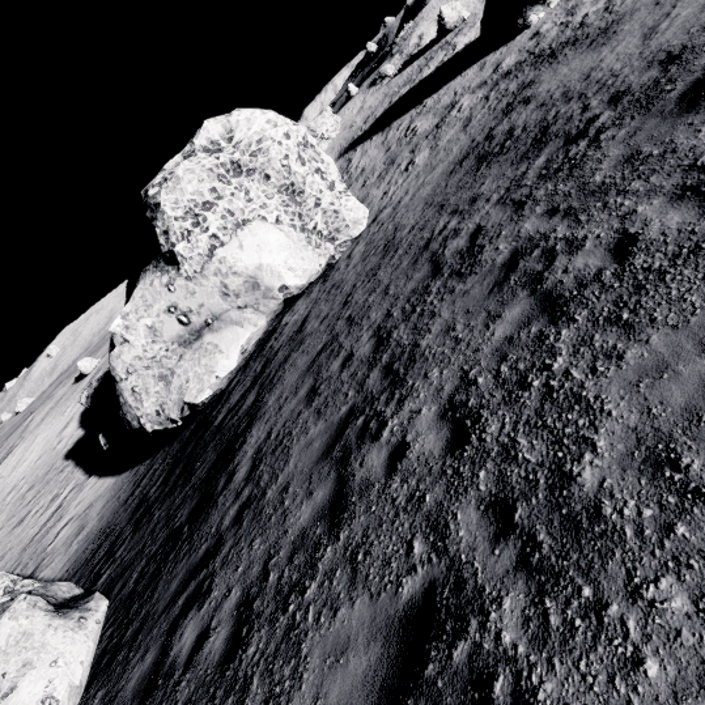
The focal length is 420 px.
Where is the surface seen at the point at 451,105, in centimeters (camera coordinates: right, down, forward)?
(518, -1302, 2155)

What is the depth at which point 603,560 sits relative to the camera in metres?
3.32

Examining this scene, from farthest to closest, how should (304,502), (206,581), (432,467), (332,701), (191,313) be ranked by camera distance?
(191,313) → (206,581) → (304,502) → (432,467) → (332,701)

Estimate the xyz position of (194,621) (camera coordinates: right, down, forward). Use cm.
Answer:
(-258, 434, 691)

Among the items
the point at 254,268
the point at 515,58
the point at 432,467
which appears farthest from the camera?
the point at 515,58

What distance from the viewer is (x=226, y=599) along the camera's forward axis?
6.66m

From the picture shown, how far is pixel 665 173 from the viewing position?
20.0 ft

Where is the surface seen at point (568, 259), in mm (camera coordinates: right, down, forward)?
(3181, -1397, 6309)

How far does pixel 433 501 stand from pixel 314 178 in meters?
13.9

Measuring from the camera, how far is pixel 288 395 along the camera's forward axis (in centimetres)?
1122

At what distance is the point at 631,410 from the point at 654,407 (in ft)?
0.60

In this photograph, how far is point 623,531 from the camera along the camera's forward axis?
3363mm

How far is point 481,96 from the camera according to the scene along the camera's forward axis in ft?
61.4

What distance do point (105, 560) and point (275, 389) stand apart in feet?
28.3

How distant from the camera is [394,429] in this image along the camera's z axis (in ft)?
21.4

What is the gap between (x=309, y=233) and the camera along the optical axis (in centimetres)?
1634

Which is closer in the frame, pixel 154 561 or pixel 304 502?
pixel 304 502

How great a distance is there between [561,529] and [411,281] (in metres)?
7.35

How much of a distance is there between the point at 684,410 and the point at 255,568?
5980mm

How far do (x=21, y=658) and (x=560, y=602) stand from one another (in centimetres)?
953

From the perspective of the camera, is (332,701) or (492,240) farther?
(492,240)

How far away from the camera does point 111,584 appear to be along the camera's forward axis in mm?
11615

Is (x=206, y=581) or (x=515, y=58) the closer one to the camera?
(x=206, y=581)
